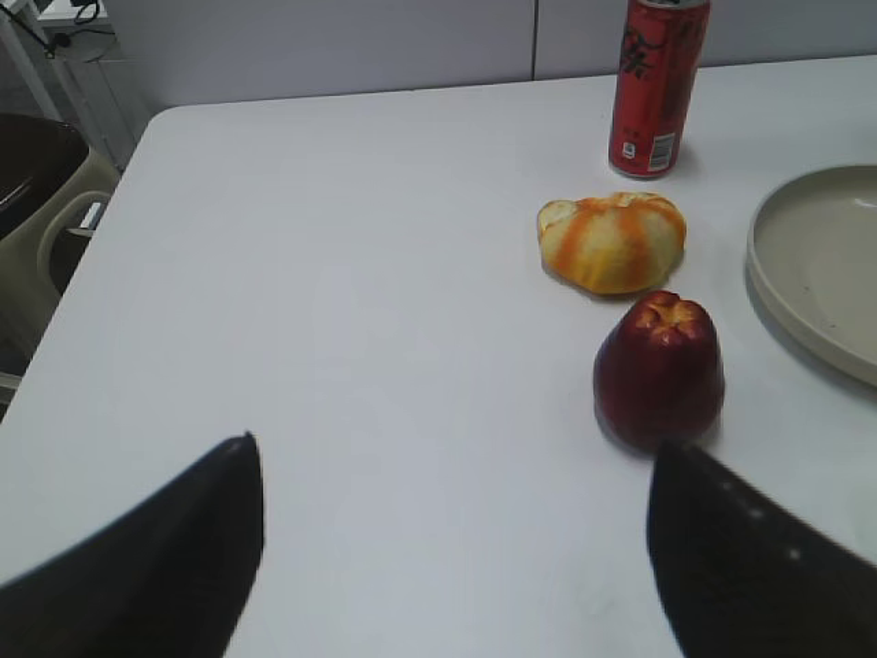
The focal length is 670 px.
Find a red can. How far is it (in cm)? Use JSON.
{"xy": [665, 30], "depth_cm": 45.2}
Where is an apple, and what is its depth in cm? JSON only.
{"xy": [659, 376], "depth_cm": 33.3}
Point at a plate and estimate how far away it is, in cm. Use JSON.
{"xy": [811, 257], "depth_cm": 46.0}
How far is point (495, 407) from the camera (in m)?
0.390
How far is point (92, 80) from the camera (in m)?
1.056
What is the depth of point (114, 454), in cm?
38.6
